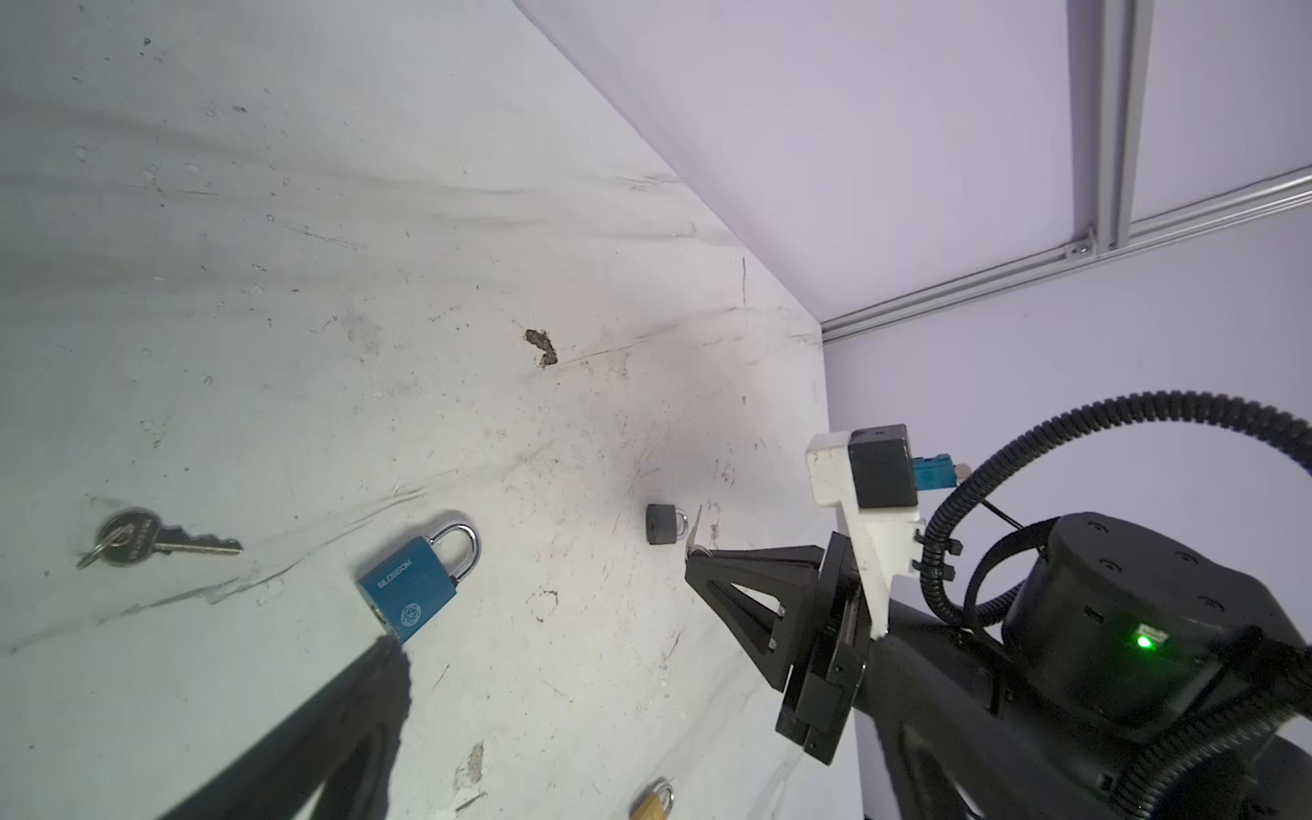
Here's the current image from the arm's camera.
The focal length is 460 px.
If this photo were rotated 180 degrees, which side of the blue padlock would the large key at (134,536) be on: left or right?
right
Is the blue padlock's center x pixel coordinate greater than the large key at (134,536)'s?
yes
